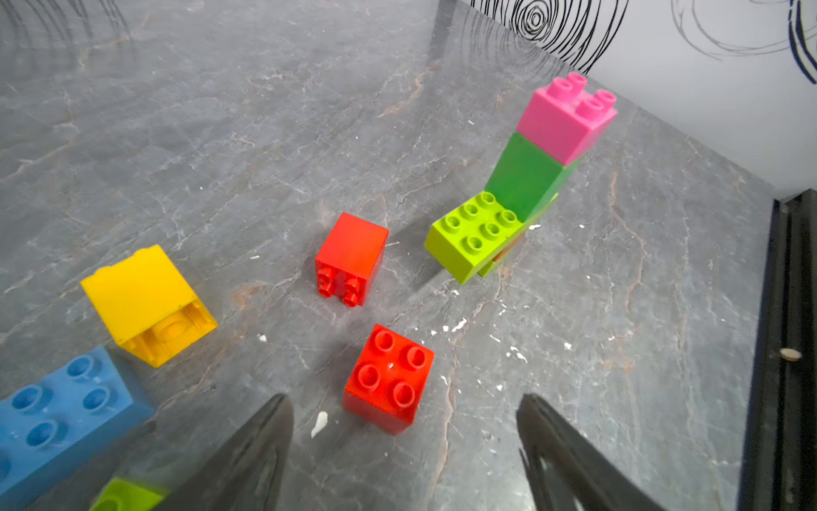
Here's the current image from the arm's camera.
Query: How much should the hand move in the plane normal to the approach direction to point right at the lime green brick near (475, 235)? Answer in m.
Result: The alignment correction needed for the lime green brick near (475, 235) in gripper coordinates is 0.038 m right and 0.027 m up.
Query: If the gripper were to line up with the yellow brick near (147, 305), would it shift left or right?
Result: It's left for the yellow brick near (147, 305).
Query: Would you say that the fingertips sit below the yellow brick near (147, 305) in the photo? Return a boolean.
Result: True.
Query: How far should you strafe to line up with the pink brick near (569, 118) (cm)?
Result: Should be 7.3 cm right.
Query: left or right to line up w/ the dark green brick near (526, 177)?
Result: Confirmed: right.
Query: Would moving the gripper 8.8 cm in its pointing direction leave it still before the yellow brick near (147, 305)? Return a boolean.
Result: False
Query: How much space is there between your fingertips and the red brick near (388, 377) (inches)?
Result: Around 1.3 in to the red brick near (388, 377).
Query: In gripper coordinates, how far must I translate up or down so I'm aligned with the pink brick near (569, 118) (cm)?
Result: In the gripper frame, the vertical correction needed to align with the pink brick near (569, 118) is 8.2 cm up.
